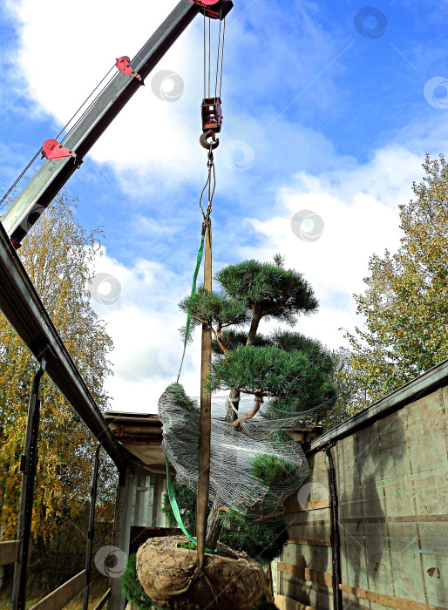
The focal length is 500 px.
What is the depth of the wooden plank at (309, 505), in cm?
402.3
